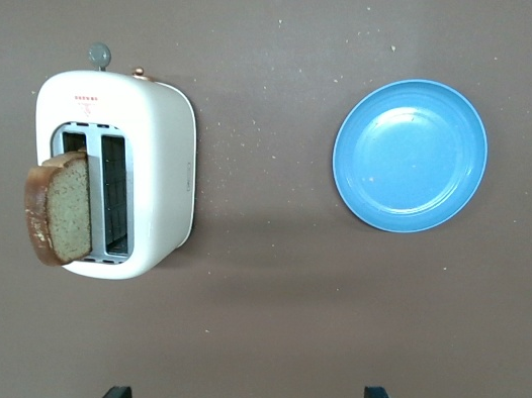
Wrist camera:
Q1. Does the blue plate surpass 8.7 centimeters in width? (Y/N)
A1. Y.

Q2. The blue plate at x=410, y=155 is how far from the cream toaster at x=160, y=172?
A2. Looks like 32.7 centimeters.

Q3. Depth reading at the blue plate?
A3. Close to 52.7 centimeters.

